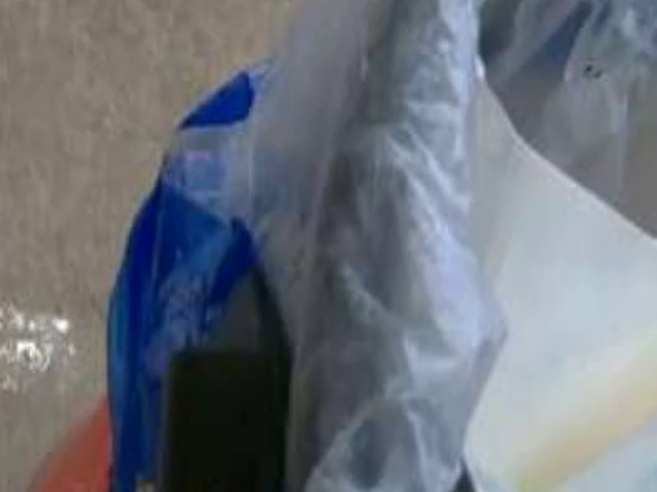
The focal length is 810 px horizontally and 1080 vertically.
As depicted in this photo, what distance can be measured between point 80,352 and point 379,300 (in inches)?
16.65

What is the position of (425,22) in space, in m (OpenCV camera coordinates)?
(0.012, -0.021, 0.106)

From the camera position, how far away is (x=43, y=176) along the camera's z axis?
51.9 centimetres

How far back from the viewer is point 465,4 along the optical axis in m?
0.110

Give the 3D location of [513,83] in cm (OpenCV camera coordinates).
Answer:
(3.7, -2.5, 17.6)

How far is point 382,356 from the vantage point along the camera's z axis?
99 mm

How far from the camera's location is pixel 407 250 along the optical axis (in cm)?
10.1

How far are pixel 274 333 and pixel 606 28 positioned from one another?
0.301ft

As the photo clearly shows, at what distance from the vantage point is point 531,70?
6.92 inches

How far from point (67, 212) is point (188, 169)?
40.6 cm

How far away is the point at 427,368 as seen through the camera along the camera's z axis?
10.0cm

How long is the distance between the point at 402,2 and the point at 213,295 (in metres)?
0.045

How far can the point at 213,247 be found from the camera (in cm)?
13.2

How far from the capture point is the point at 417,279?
0.329 ft

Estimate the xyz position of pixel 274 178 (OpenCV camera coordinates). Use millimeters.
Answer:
(-9, -8, 127)

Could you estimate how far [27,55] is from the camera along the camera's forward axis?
1.782 feet
